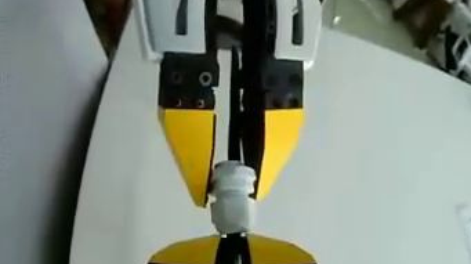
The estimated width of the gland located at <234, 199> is 19 mm.
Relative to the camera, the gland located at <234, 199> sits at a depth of 118 mm.
